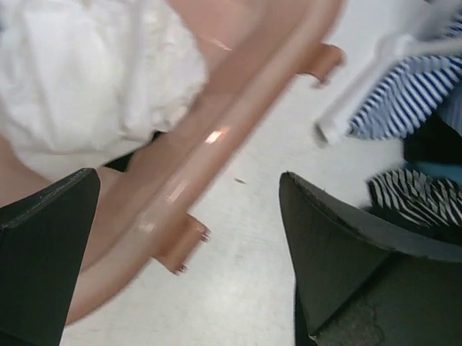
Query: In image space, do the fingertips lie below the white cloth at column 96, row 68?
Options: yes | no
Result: yes
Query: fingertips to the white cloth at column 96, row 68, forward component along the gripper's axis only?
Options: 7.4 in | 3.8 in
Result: 3.8 in
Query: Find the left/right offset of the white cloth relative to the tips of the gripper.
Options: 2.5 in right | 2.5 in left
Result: 2.5 in left
